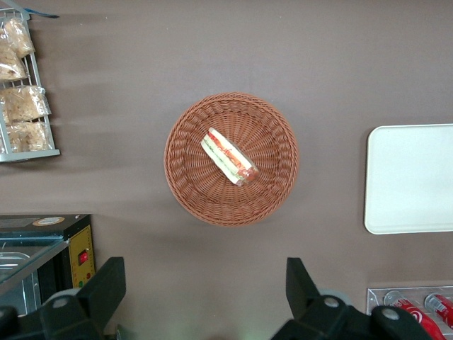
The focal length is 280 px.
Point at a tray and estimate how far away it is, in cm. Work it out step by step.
Position in the image: (409, 166)
Endpoints: (408, 125), (408, 232)
Apparent size = 232 - 125 = 107 px
Actual size ≈ 25.3 cm
Distance from the camera = focal length × actual size / apparent size = 280 × 25.3 / 107 = 66.2 cm
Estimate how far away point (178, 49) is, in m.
0.584
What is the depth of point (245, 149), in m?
0.609
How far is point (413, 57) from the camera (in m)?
0.595
